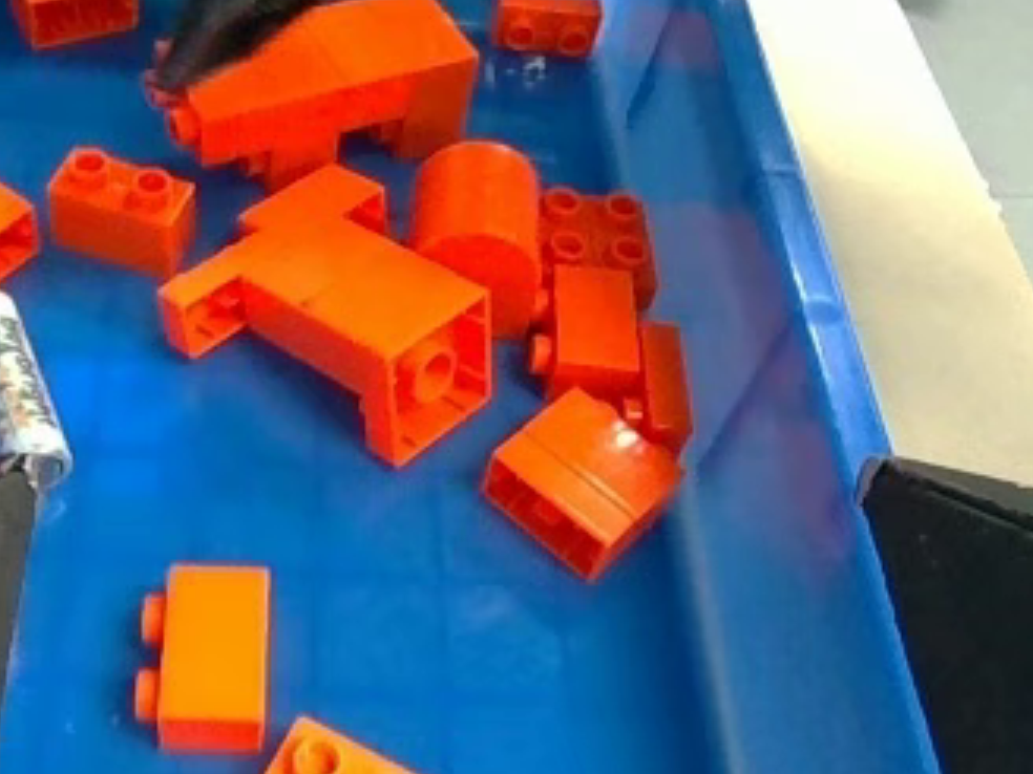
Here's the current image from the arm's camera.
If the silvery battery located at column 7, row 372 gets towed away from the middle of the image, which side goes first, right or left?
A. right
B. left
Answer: B
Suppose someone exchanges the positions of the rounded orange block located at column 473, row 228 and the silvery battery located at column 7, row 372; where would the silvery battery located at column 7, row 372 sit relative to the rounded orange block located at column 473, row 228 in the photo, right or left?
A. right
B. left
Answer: A
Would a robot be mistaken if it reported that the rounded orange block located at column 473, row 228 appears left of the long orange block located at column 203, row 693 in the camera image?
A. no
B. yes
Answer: B
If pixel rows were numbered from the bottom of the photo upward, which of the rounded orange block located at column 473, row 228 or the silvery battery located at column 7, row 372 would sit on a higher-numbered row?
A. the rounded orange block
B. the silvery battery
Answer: A
